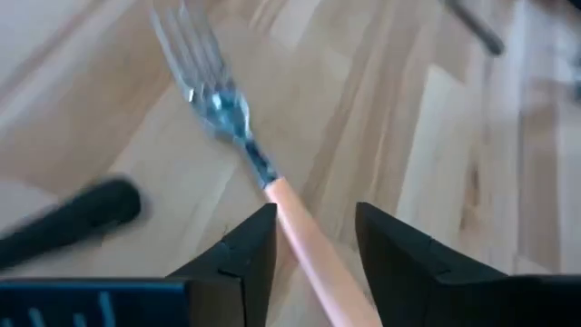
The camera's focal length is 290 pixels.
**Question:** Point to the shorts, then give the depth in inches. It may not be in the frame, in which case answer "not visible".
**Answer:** not visible

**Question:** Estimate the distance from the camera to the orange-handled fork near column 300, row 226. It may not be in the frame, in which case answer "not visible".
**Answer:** The depth is 5.1 inches.

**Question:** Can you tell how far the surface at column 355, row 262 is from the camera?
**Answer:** It's 5.5 inches away.

